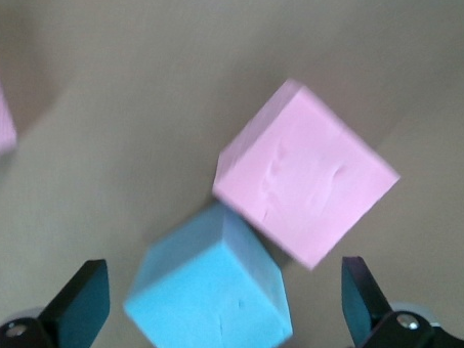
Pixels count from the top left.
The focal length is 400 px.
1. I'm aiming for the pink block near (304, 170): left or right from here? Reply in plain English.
In this image, the pink block near (304, 170) sits on the gripper's right.
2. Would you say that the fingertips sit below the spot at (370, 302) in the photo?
No.
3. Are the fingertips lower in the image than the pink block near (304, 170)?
Yes.
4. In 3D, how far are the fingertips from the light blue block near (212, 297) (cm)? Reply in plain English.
The Euclidean distance from the gripper fingertips to the light blue block near (212, 297) is 3.7 cm.
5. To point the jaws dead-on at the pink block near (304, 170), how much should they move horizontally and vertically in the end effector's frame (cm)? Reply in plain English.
Aligning the claw with the pink block near (304, 170) in the tool frame takes 3.5 cm to the right and 3.5 cm up.
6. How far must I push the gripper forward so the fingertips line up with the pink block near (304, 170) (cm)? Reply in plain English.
The axial distance from the jaws to the pink block near (304, 170) is 2.0 cm.
